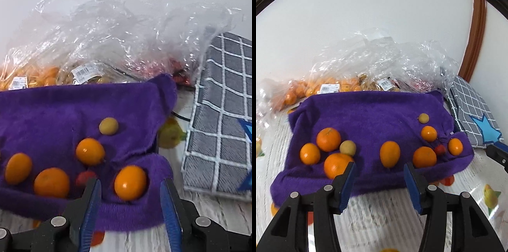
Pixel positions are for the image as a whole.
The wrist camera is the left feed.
The actual distance between the orange at (131,183) and the checked cloth at (240,107) is close to 19.6 centimetres.
To grasp the orange at (131,183), the gripper must open about 3.3 centimetres.
